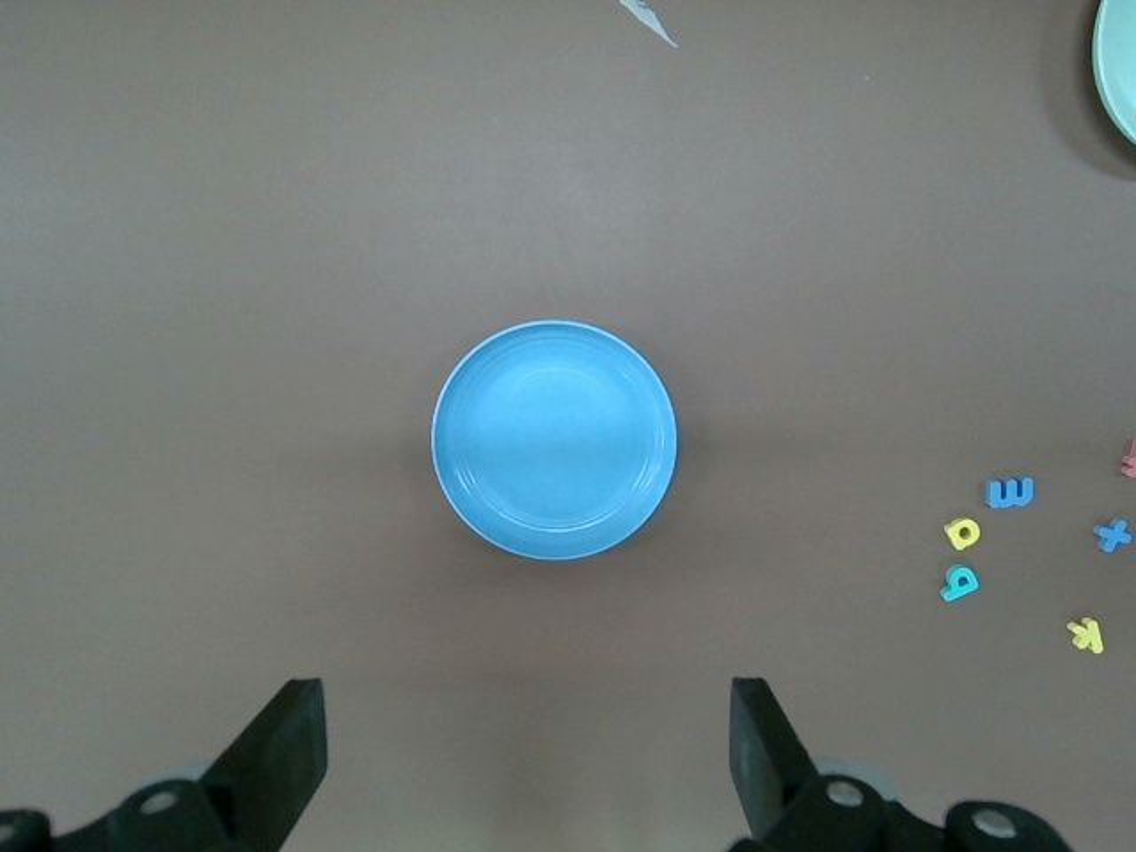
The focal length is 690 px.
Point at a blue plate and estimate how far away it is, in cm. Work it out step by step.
Position in the image: (554, 416)
Opposite edges: (432, 440), (675, 440)
Span in pixels = 675 - 432 = 243 px
Real span ≈ 19.6 cm
Depth = focal length × real span / span in pixels = 690 × 19.6 / 243 = 55.7 cm
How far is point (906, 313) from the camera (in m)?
0.557
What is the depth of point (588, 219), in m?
0.544
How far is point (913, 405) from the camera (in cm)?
57.2
